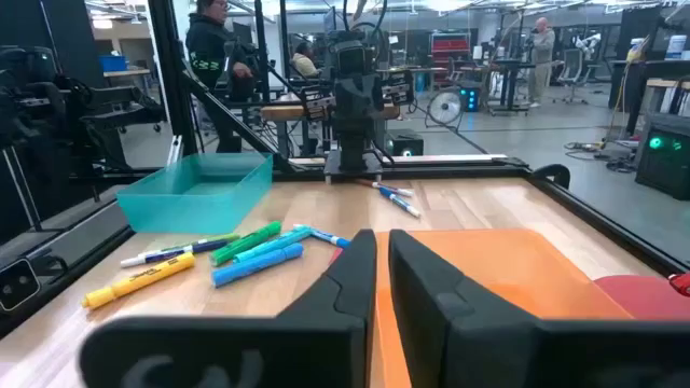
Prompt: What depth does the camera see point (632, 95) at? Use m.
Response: 3.34 metres.

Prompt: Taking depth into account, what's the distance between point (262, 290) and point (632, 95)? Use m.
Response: 4.22 metres.

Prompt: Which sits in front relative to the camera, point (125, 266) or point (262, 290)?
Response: Point (262, 290).

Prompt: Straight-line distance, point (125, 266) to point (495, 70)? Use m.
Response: 4.80 metres.

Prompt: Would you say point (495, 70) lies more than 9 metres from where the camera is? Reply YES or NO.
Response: NO.

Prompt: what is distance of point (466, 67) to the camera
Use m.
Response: 4.32 metres.

